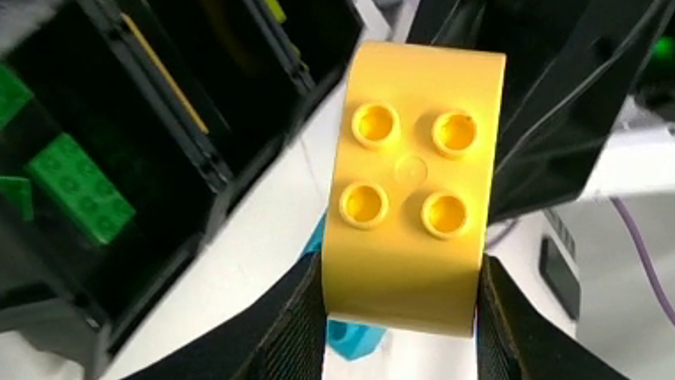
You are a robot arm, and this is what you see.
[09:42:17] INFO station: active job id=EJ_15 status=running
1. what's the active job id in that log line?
the active job id is EJ_15.
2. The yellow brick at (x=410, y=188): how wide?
~3cm
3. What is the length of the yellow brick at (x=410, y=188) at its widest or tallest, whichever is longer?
~6cm
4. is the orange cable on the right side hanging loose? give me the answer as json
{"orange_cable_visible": false, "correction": "the loose cable on the right is purple, not orange"}
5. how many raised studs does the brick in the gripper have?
it has four studs.
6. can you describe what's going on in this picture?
a gripper with black ridged fingers is holding up a yellow toy brick over a white surface. there's a black bin with green bricks in it on the left, and something blue is partly hidden behind the held brick. a purple cable runs along the right side.
